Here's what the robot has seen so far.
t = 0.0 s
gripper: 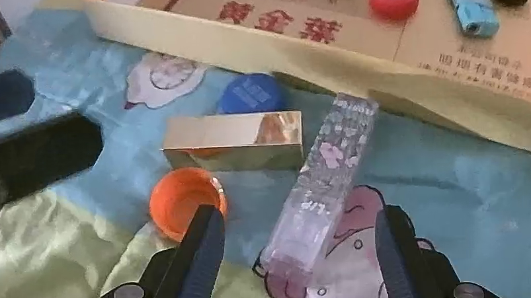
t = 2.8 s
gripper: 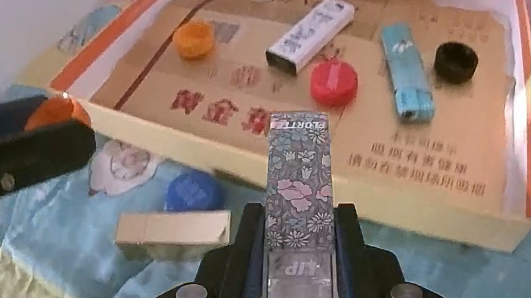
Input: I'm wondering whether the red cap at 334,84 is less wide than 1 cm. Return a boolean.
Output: False
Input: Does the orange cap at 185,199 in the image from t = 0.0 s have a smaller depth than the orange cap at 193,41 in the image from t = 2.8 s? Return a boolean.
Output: True
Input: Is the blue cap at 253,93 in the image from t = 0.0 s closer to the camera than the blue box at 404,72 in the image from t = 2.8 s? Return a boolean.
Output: True
